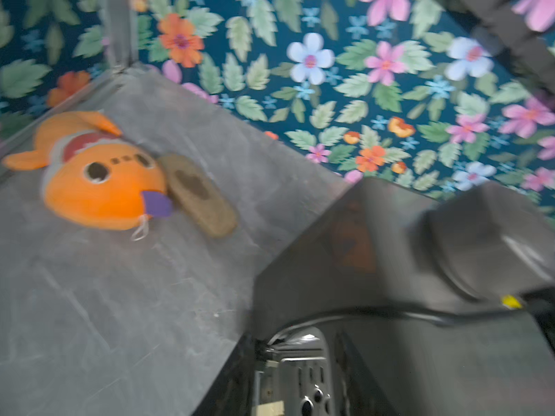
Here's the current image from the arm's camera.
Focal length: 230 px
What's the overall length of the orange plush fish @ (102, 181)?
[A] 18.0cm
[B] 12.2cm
[A]
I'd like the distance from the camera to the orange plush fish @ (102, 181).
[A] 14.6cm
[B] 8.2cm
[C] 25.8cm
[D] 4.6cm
[C]
